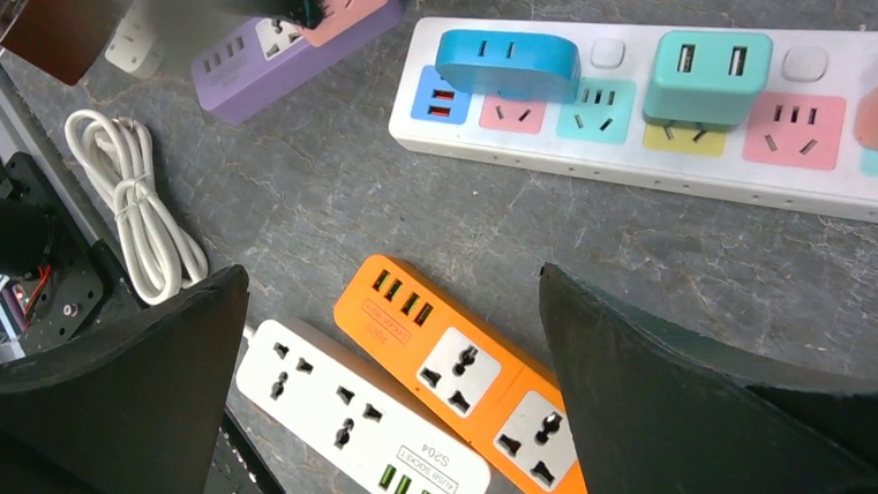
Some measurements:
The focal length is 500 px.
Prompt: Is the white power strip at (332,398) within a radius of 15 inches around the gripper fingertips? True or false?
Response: true

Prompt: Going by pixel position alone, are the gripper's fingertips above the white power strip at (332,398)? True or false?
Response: True.

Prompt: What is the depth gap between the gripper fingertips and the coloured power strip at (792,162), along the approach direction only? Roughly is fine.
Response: The coloured power strip at (792,162) is 8 centimeters ahead.

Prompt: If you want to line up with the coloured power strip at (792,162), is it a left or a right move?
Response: Confirmed: right.

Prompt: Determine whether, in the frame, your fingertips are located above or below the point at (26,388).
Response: The fingertips appear above the point at (26,388) in the frame.

